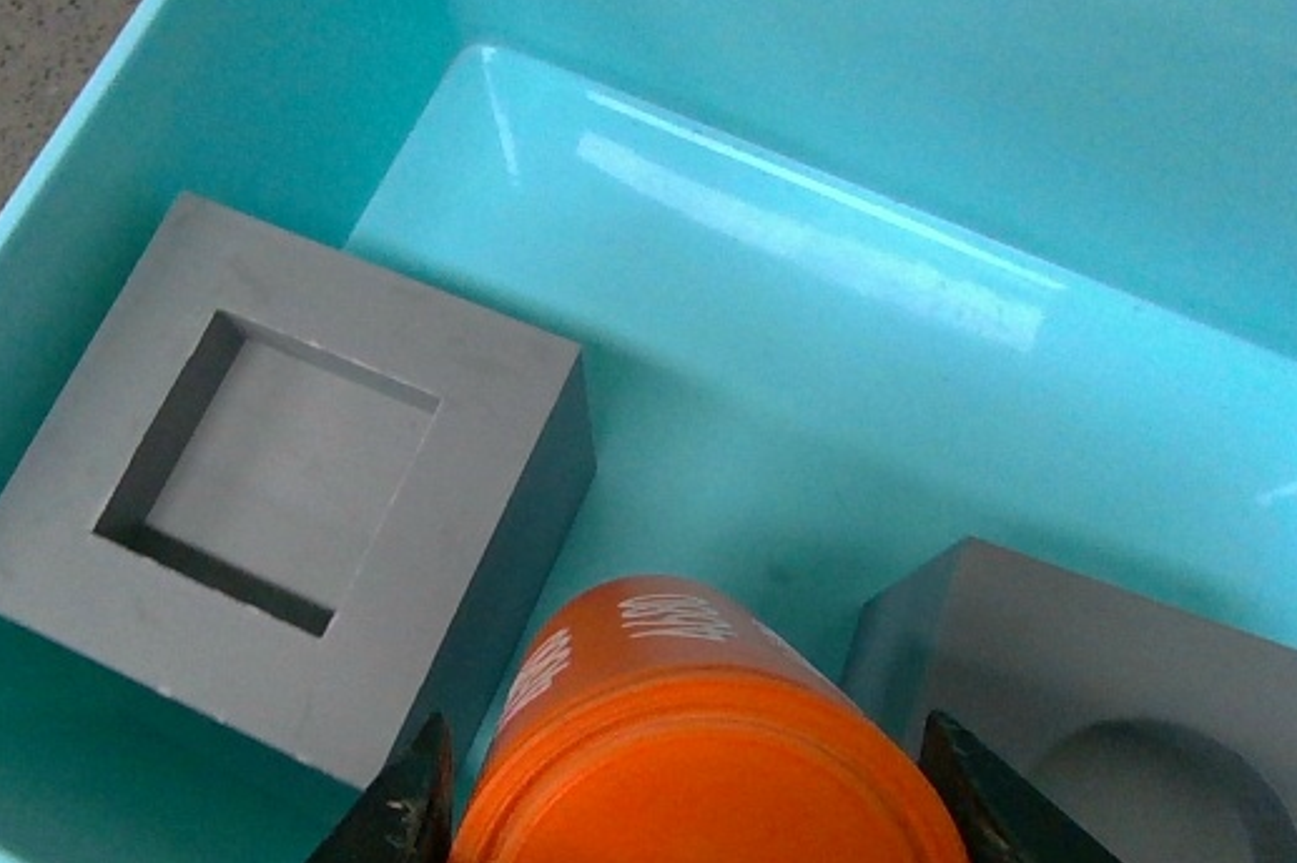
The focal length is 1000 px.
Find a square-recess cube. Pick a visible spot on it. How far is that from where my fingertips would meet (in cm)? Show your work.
Where the fingertips would meet: at (657, 743), depth ≈ 10.0 cm
Square-recess cube: at (289, 505), depth ≈ 19.6 cm
Forward = object depth - fingertip depth = 19.6 - 10.0 = 9.6 cm
Right of the fingertips ≈ -6.5 cm
Down from the fingertips ≈ -2.5 cm
Straight-line distance = √(forward² + right² + down²) = √(9.6² + (-6.5)² + (-2.5)²) = 11.9 cm
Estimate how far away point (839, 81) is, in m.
0.245
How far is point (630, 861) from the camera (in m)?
0.080
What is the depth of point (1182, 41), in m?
0.194
